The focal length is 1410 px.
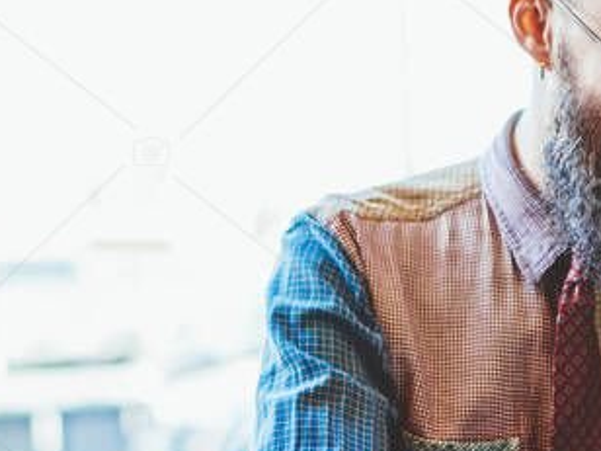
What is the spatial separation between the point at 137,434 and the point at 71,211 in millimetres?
329

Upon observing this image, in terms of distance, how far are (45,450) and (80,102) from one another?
1.65 ft

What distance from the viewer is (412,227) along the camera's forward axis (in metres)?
1.48

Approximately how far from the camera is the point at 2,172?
6.54ft

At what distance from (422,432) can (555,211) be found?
270mm

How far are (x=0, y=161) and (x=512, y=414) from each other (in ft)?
2.93

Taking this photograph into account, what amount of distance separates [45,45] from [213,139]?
0.25m

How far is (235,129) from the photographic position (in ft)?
6.53

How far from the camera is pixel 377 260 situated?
1.44 m

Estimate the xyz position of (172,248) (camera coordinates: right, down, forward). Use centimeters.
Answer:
(-17, 3, 204)

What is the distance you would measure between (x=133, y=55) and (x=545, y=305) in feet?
2.59

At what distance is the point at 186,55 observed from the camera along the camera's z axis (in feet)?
6.55

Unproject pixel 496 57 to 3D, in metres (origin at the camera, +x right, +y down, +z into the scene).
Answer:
(0.30, -0.26, 2.16)

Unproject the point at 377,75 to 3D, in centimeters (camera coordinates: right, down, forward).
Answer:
(11, -22, 206)

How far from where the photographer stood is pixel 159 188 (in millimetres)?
2006

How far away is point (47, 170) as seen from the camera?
6.55 ft

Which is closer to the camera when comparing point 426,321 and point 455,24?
point 426,321

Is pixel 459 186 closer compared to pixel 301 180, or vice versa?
pixel 459 186

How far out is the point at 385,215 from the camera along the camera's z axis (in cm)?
149

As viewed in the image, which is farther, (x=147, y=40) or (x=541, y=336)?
(x=147, y=40)

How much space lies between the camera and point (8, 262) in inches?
79.1
